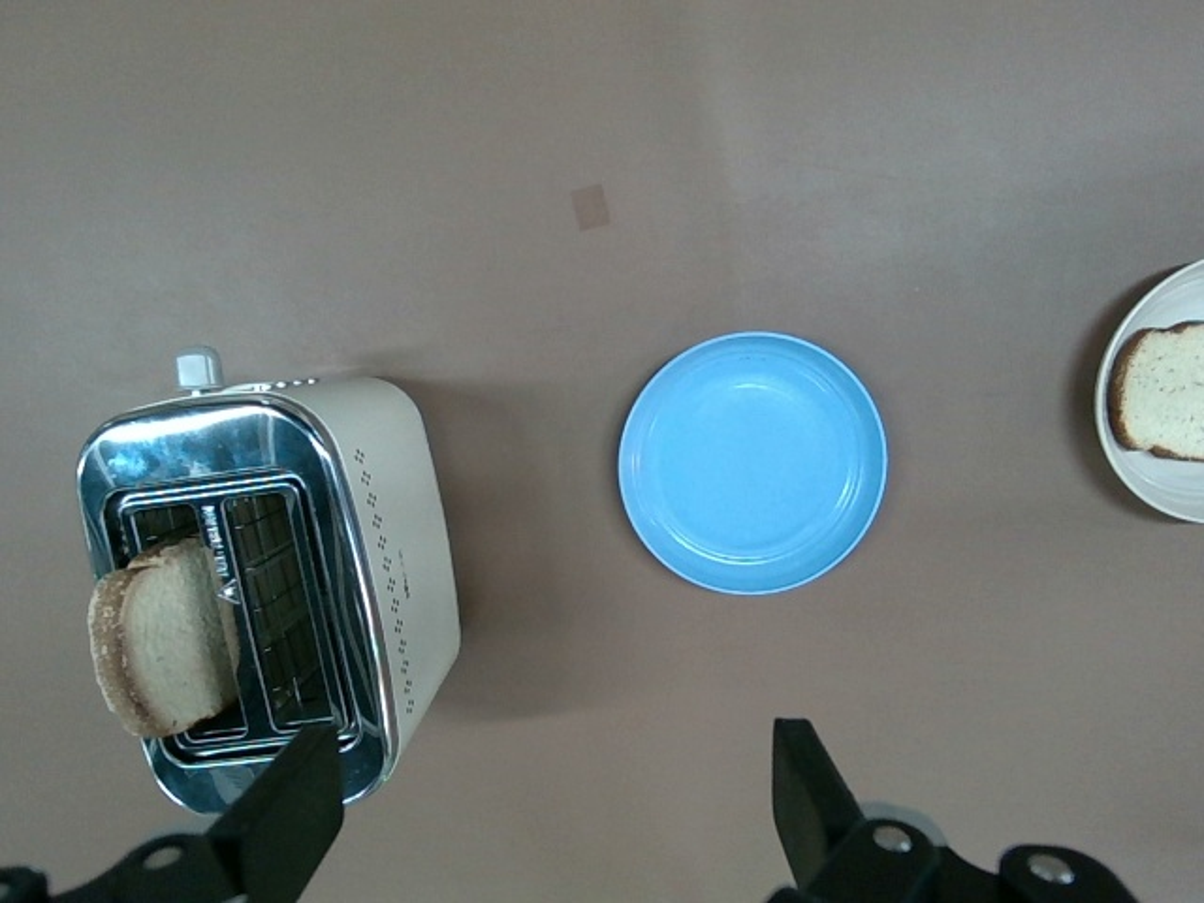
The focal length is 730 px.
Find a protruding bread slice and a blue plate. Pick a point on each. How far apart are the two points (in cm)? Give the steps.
Protruding bread slice: pixel (160, 629), depth ~ 38.3 cm
Blue plate: pixel (755, 441), depth ~ 55.5 cm
Gap across the image ~ 36.4 cm
Depth gap = 55.5 - 38.3 = 17.2 cm
Distance = sqrt(gap across the image**2 + depth gap**2) = sqrt(36.4**2 + 17.2**2) = 40.3 cm
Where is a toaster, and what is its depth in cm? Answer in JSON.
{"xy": [303, 478], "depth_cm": 39.1}
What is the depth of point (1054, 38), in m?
0.510
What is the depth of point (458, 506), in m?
0.578
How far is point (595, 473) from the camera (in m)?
0.571
